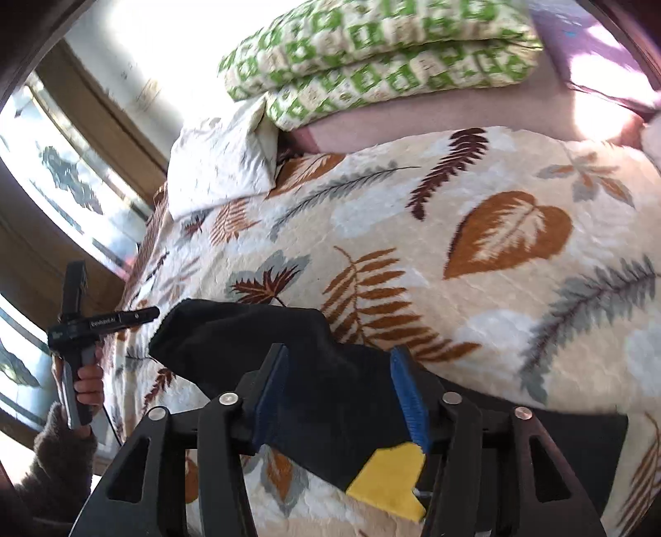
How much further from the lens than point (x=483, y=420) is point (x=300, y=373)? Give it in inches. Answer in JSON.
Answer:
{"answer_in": 6.2}
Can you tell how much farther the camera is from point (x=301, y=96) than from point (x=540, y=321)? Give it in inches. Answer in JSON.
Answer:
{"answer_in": 6.9}
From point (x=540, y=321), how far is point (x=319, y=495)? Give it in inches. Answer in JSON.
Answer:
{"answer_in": 9.7}
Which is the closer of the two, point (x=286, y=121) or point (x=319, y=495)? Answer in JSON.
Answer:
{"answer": "point (x=319, y=495)"}
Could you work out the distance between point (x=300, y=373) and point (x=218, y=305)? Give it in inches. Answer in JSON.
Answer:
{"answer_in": 6.3}
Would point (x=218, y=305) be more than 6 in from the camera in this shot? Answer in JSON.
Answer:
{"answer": true}
